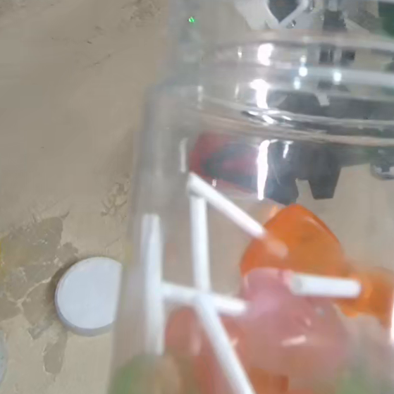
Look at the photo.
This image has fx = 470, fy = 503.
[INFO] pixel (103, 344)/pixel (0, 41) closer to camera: pixel (103, 344)
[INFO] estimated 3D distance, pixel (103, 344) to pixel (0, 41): 12.1 in
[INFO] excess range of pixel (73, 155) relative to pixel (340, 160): 15.8 in
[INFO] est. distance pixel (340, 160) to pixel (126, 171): 16.1 in
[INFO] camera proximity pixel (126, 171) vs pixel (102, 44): pixel (126, 171)
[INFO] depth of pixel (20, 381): 14.6 in
